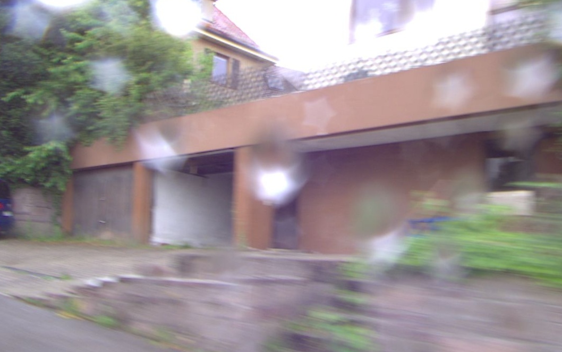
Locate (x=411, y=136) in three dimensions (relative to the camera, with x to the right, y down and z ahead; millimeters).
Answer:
(2687, -767, 10781)

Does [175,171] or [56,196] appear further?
[56,196]

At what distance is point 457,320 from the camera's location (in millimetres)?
3586

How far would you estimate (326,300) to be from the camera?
5.54 metres

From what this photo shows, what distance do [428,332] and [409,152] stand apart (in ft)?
25.3

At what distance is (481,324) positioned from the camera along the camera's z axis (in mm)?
3489

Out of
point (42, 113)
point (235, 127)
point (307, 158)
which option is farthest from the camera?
point (42, 113)

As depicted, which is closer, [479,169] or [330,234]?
[479,169]

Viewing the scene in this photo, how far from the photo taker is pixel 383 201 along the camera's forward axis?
1126 cm

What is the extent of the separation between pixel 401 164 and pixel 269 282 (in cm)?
693

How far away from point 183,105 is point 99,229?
4660 millimetres

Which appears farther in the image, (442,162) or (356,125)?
(442,162)

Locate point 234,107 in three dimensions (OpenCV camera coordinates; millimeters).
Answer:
(-1016, -1457, 12049)

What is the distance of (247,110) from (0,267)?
565 centimetres

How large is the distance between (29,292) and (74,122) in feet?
31.3

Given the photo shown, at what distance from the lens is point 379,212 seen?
1135 centimetres

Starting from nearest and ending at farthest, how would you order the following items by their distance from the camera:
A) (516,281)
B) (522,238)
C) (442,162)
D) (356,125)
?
(516,281) < (522,238) < (356,125) < (442,162)

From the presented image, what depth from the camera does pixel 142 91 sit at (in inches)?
575

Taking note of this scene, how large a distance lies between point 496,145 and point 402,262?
709 cm

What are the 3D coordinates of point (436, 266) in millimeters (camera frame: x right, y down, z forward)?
(1131, 630, 3702)

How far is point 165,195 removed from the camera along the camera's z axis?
1453cm

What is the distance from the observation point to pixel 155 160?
1382cm

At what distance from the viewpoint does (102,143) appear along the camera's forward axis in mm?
15388
